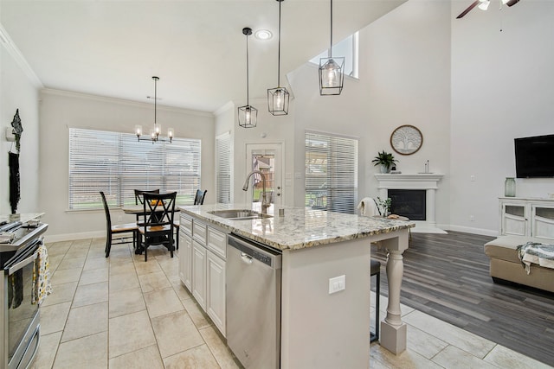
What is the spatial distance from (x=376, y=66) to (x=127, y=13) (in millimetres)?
6274

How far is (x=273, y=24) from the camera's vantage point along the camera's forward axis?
280 cm

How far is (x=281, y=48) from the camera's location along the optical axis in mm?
3322

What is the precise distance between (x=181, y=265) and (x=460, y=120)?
653 centimetres

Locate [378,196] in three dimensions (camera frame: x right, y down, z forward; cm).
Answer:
(270, 32, 671)

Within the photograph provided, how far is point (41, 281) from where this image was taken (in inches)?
68.4

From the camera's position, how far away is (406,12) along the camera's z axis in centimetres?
652

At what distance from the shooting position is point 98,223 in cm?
527

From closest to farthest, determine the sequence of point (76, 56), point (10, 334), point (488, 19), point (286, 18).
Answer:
1. point (10, 334)
2. point (286, 18)
3. point (76, 56)
4. point (488, 19)

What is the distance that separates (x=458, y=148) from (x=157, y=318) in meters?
6.71

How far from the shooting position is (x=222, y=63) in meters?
3.78

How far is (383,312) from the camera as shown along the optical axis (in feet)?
7.74

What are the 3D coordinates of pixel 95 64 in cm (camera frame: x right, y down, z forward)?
(-272, -181, 379)

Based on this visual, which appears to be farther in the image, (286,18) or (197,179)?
(197,179)

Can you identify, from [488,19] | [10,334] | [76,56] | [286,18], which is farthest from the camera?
[488,19]

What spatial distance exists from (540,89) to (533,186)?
1822mm

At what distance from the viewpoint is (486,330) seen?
2068mm

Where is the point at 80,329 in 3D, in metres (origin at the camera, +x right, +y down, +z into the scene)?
(-1.65, 1.22, 2.12)

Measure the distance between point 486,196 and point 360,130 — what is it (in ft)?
10.4

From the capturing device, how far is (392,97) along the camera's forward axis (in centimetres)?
673

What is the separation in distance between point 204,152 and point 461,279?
5717mm

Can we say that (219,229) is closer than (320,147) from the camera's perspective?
Yes

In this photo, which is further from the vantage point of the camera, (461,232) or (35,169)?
(461,232)
